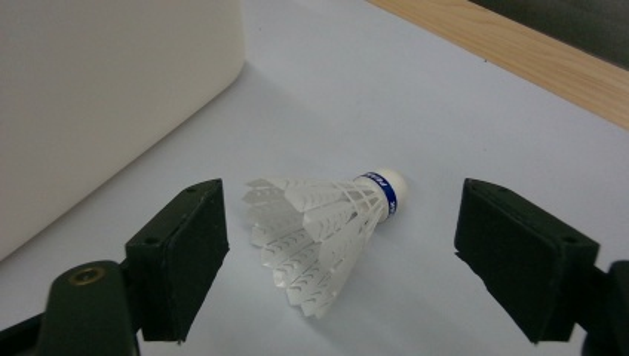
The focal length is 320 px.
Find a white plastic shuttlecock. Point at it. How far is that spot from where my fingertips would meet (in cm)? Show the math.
Where the fingertips would meet: pixel (339, 196), depth: about 11.2 cm
White plastic shuttlecock: pixel (313, 217), depth: about 12.0 cm
Forward = object depth - fingertip depth = 12.0 - 11.2 = 0.8 cm
Right of the fingertips: about -0.9 cm
Down from the fingertips: about 0.8 cm
Distance = sqrt(forward^2 + right^2 + down^2) = sqrt(0.8^2 + (-0.9)^2 + 0.8^2) = 1.4 cm
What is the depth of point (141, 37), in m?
0.140
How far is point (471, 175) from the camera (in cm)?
19.0
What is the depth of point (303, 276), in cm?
16.0
